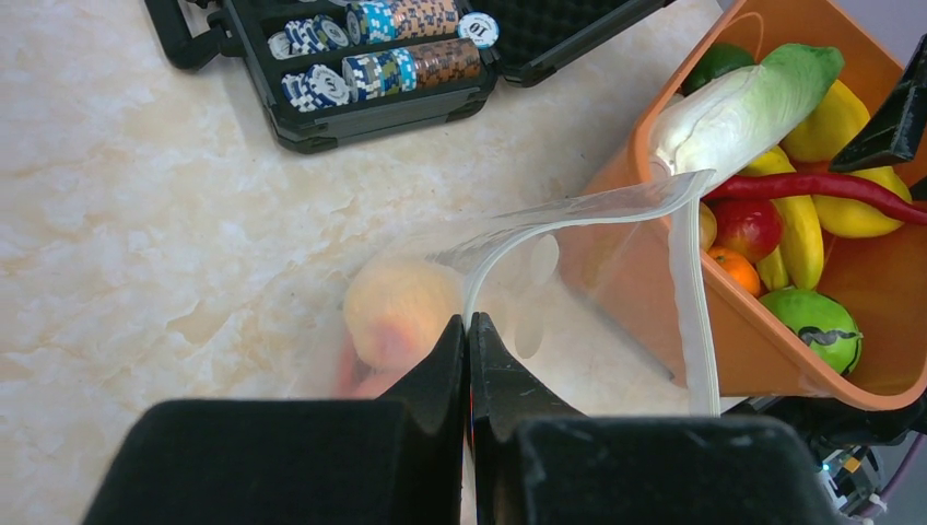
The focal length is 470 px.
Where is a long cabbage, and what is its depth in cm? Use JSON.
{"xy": [723, 126], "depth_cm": 34.4}
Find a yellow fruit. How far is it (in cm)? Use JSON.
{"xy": [851, 219], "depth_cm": 44.6}
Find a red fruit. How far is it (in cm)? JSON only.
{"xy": [748, 218], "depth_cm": 45.9}
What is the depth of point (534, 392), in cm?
8.8
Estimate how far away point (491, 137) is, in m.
0.492
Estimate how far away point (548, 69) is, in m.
0.463
